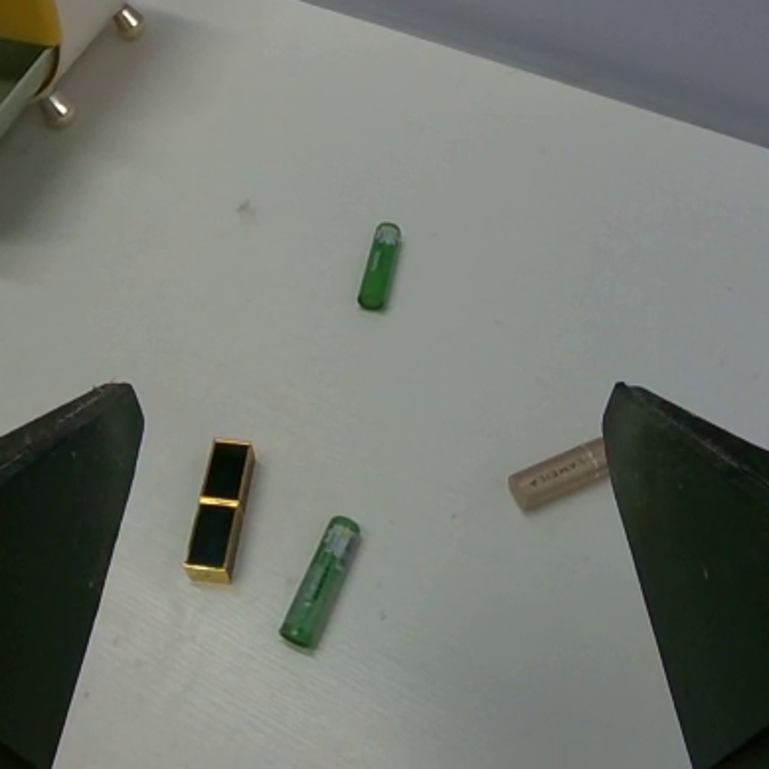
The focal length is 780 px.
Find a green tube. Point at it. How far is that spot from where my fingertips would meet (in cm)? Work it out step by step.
Where the fingertips would meet: pixel (367, 401), depth ≈ 14.9 cm
Green tube: pixel (327, 572), depth ≈ 40.5 cm
Ahead = object depth - fingertip depth = 40.5 - 14.9 = 25.6 cm
Right of the fingertips ≈ -2.1 cm
Down from the fingertips ≈ 12.5 cm
Straight-line distance = √(ahead² + right² + down²) = √(25.6² + (-2.1)² + 12.5²) = 28.6 cm
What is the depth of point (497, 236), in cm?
56.8
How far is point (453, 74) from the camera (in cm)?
67.9
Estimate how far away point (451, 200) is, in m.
0.588
